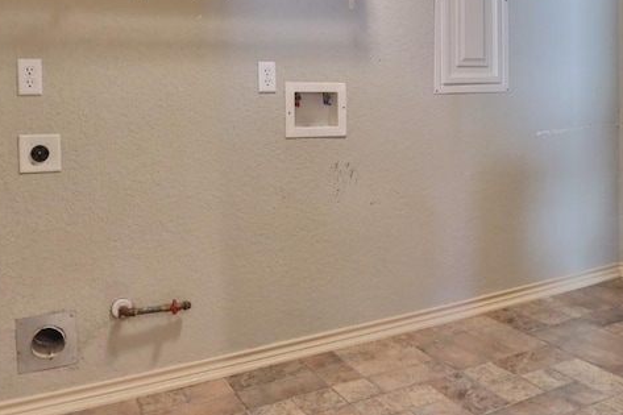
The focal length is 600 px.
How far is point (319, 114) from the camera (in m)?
2.391
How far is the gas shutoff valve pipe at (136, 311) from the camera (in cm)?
205.1
